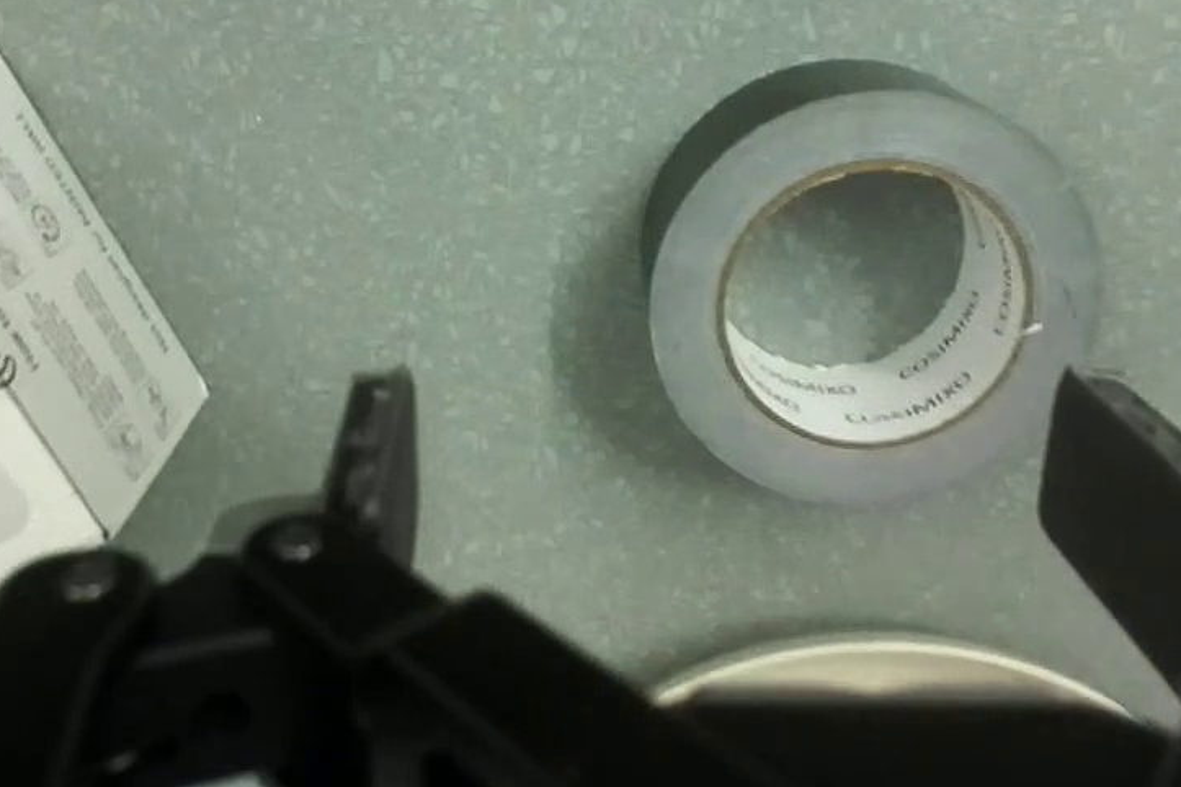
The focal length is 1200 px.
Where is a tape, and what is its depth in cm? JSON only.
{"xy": [840, 431], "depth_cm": 33.6}
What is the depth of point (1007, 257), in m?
0.32
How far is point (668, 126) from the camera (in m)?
0.36
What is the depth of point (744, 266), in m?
0.37
